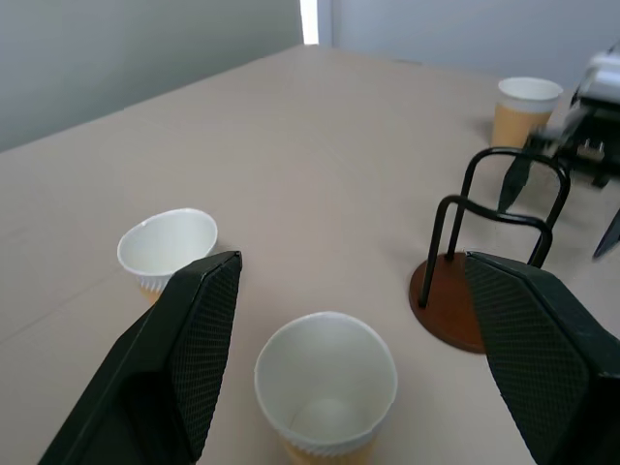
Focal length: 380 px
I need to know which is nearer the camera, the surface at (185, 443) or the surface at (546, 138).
the surface at (185, 443)

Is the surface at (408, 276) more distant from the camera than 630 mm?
no

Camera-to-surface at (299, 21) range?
972 mm

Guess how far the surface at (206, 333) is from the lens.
74 mm

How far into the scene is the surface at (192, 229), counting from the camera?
308 mm

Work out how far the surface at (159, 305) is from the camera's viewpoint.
70 mm

